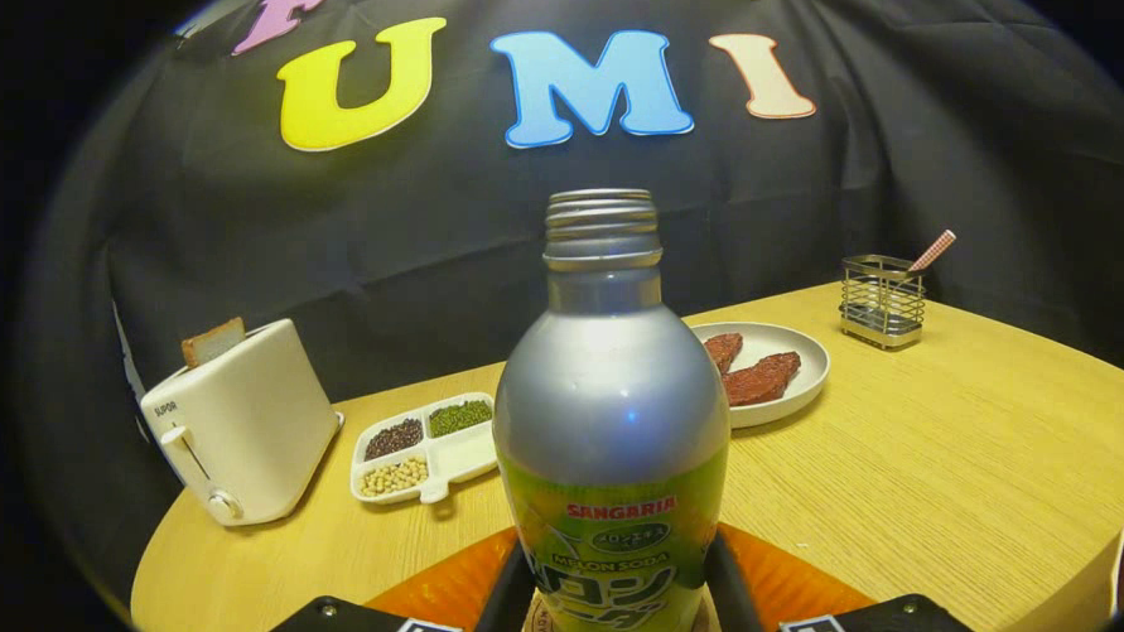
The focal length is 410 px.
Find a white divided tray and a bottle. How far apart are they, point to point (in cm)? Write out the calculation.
White divided tray: at (461, 454), depth ≈ 29.5 cm
Bottle: at (612, 432), depth ≈ 8.3 cm
Difference in the image plane ≈ 13.8 cm
Depth difference = 29.5 - 8.3 = 21.2 cm
Distance = √(difference in the image plane² + depth difference²) = √(13.8² + 21.2²) = 25.3 cm
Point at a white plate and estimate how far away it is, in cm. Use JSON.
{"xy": [768, 337], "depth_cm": 40.9}
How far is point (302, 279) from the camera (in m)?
0.418
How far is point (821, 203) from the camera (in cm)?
67.7
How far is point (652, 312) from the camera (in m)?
0.094
